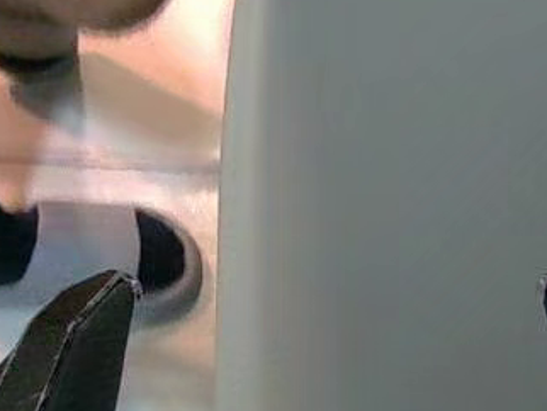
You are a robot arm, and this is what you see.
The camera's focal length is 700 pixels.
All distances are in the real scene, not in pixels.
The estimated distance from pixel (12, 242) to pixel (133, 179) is 14.0 centimetres.
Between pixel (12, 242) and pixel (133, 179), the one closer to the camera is pixel (12, 242).
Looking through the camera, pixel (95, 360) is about 9.4 centimetres away.
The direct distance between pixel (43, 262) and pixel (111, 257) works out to 5.5 centimetres.
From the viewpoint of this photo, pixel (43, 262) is 58.0 centimetres away.
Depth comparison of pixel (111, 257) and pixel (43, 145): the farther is pixel (43, 145).
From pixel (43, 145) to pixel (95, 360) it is 63.4 centimetres.
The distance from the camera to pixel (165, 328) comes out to 59.4 centimetres.
